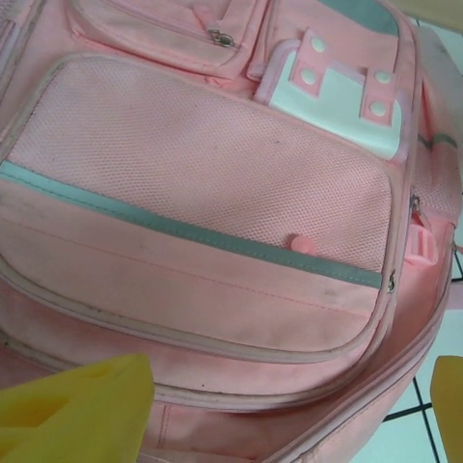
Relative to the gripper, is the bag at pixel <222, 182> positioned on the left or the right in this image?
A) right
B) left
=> B
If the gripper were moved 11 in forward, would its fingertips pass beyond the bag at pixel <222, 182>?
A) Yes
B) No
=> A
